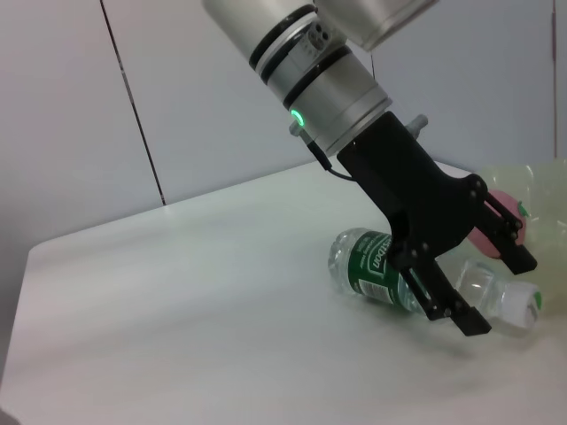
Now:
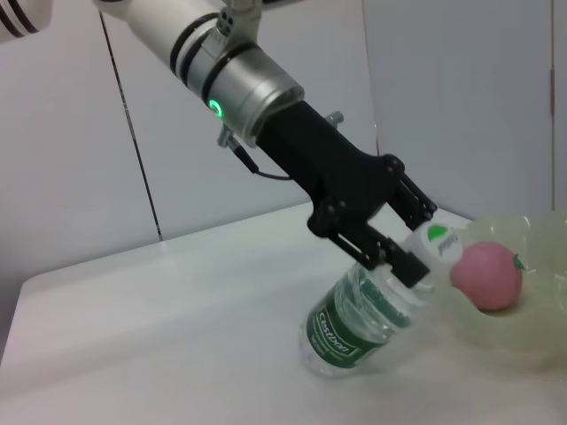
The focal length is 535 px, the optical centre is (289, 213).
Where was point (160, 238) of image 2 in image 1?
[163, 202]
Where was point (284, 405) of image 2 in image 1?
[295, 352]
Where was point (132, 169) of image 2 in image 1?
[132, 133]
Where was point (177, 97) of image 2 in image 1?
[174, 59]
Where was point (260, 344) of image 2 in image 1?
[268, 298]
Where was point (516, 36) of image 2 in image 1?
out of view
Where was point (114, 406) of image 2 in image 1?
[129, 360]
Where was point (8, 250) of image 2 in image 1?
[13, 218]
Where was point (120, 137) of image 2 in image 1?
[119, 101]
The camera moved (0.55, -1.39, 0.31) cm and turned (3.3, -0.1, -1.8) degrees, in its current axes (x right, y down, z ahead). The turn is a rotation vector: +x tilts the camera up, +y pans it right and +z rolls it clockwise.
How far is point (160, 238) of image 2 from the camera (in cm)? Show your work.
Same point in image 1: (163, 202)
Lens distortion: small
With the camera's turn undone = (163, 202) rotated by (-3.3, 0.1, 1.8) degrees = (164, 229)
Disparity in y = 229 - 238 = -9 px, too small to triangulate
Depth: about 87.8 cm
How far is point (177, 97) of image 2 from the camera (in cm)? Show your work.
Same point in image 1: (174, 59)
Lens distortion: small
With the camera's turn undone = (174, 59) rotated by (-3.3, 0.1, 1.8) degrees = (181, 88)
Disparity in y = 88 - 97 = -9 px, too small to triangulate
Depth: about 82.1 cm
